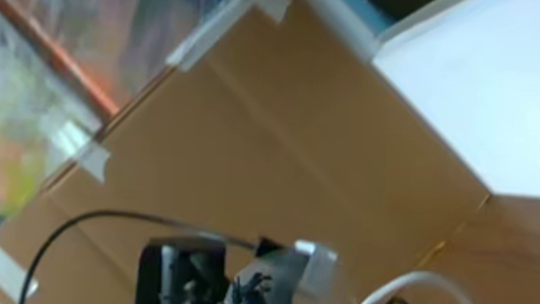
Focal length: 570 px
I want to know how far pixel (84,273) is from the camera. About 100.0cm
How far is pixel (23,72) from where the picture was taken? About 98.8cm
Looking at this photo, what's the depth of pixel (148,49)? About 102.6cm
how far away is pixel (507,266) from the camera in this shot About 90.1cm
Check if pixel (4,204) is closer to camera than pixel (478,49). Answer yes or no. No
